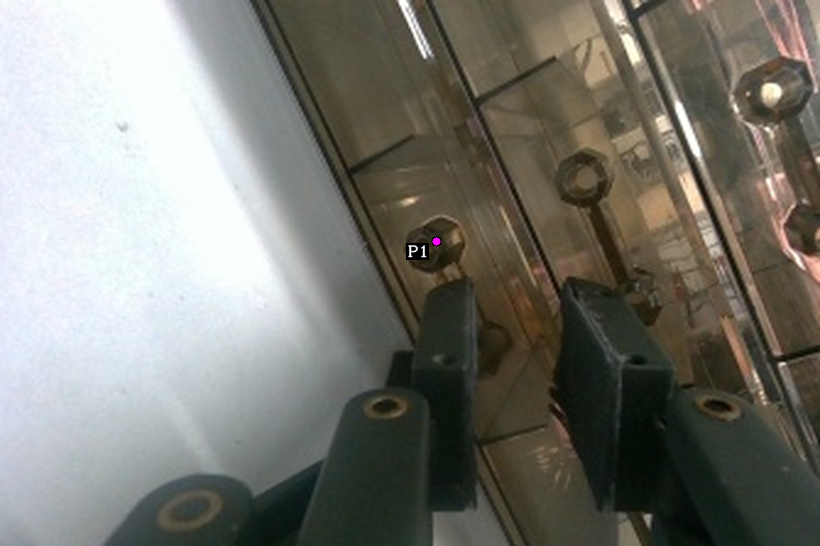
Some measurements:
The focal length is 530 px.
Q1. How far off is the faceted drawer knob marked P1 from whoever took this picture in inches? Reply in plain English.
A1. That's 4 inches.

